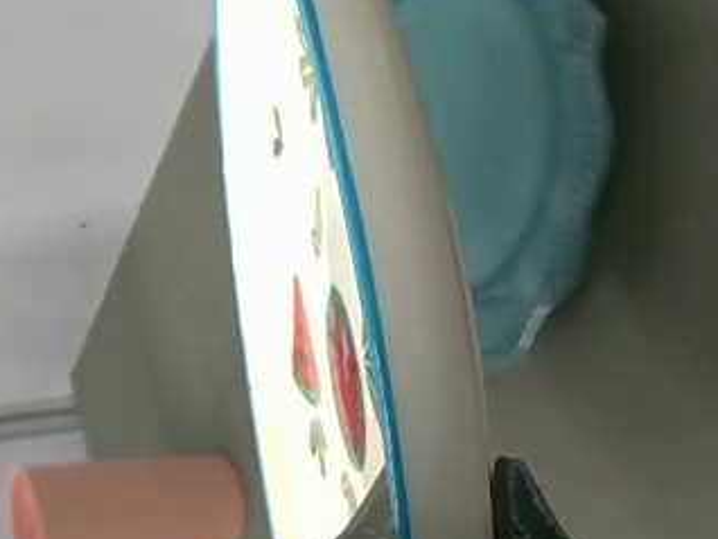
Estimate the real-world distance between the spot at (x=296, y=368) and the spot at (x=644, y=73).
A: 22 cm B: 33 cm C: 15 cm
C
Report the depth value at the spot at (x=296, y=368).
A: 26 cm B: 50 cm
A
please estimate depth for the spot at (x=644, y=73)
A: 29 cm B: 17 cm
A
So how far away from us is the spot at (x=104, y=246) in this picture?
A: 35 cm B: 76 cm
B
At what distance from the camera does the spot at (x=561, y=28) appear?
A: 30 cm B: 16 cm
A
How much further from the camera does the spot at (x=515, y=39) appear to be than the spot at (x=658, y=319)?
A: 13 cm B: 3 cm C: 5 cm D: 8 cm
C
